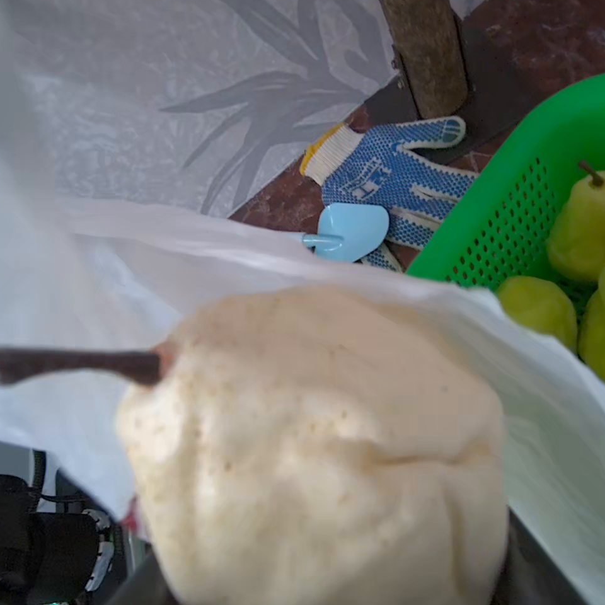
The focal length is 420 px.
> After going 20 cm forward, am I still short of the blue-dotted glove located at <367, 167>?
Yep.
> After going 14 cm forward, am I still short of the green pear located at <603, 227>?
Yep.
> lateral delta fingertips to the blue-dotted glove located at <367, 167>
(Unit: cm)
right by 2.2
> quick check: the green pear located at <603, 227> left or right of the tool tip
right
